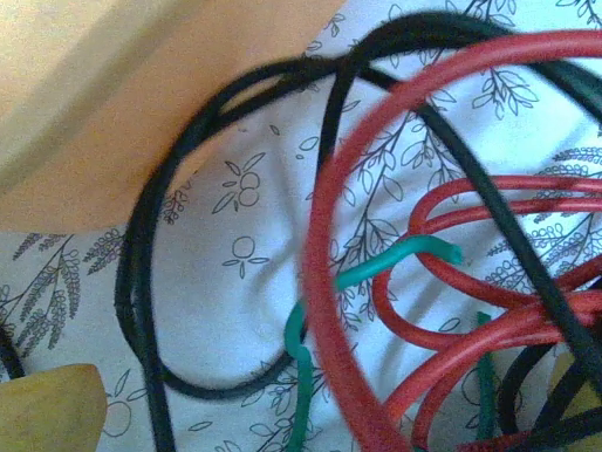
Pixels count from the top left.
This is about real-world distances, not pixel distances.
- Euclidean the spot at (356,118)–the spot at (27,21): 0.097 meters
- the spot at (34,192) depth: 0.066 meters
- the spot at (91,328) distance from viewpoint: 0.117 meters
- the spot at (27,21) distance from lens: 0.129 meters
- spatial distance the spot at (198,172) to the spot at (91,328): 0.048 meters
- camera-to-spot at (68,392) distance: 0.085 meters
